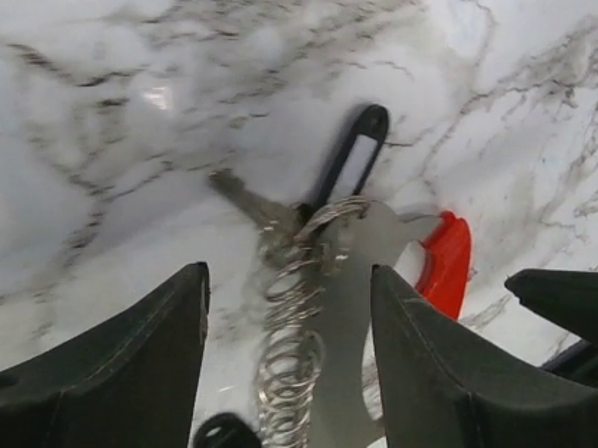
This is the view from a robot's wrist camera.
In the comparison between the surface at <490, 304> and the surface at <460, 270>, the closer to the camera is the surface at <460, 270>.
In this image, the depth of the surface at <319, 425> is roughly 0.255 m.
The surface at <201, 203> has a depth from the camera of 0.173 m.
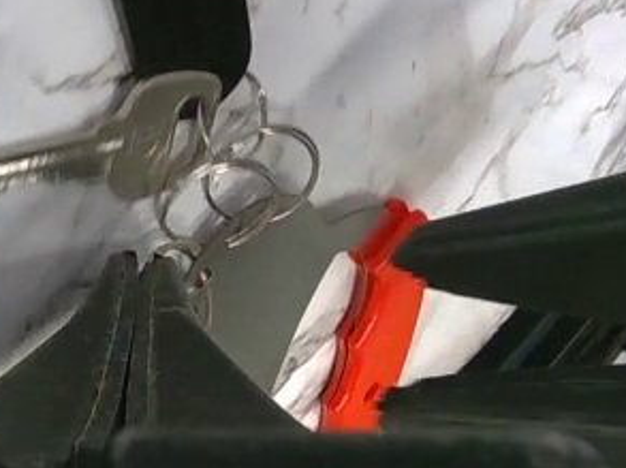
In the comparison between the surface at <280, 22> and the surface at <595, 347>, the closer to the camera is the surface at <280, 22>.
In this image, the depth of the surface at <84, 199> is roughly 0.137 m.
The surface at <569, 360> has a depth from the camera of 0.375 m.
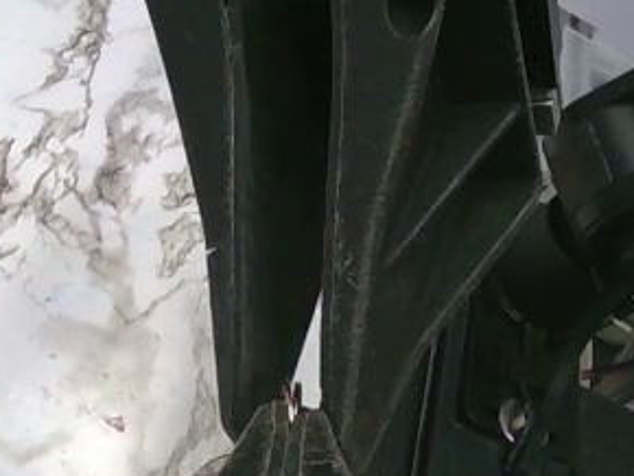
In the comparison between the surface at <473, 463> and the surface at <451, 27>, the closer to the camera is the surface at <451, 27>.
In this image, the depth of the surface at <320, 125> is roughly 0.190 m.
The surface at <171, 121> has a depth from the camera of 0.470 m.
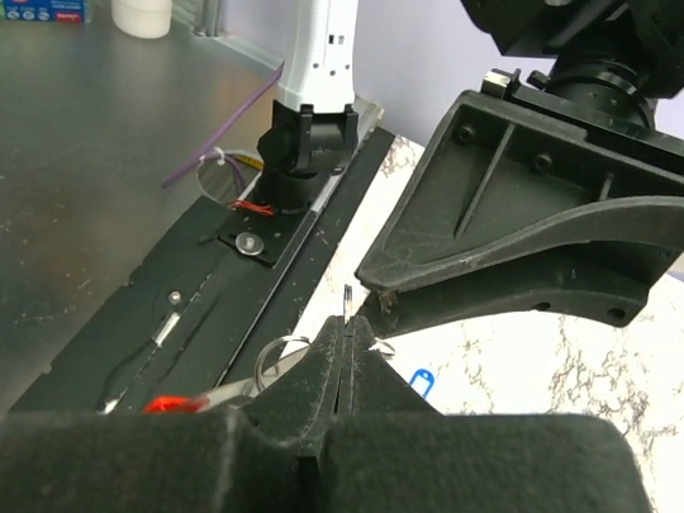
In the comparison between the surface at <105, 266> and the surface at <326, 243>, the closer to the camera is the surface at <105, 266>.
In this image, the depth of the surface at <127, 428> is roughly 0.035 m.
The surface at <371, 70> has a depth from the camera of 0.766 m.
